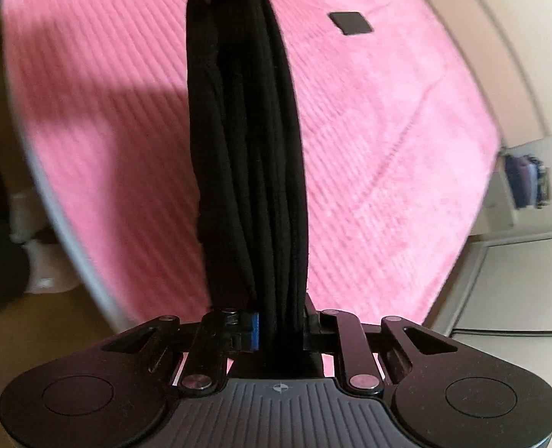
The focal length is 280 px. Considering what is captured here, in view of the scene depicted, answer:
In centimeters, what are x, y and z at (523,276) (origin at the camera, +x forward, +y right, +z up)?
(125.3, 153.8, -31.9)

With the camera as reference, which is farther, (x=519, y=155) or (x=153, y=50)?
(x=519, y=155)

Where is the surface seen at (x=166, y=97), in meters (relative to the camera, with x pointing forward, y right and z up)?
(0.267, -0.117, 0.134)

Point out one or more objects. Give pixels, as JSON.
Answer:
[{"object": "small dark square", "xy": [350, 23]}]

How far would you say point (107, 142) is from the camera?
0.234m

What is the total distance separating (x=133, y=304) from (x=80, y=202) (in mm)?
106

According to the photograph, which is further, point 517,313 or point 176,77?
point 517,313

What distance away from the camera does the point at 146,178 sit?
25.0 cm

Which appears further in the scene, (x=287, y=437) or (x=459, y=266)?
(x=459, y=266)

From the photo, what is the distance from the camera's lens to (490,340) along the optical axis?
1122 mm

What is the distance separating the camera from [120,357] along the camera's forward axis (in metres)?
0.060

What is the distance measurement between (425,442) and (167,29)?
40.4 cm

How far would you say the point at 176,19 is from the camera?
28.1cm

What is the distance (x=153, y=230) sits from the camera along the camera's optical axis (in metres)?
0.248

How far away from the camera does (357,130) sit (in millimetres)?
442

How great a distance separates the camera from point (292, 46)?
0.399 m

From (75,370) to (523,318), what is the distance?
1.778 m

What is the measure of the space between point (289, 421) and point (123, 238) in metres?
0.238
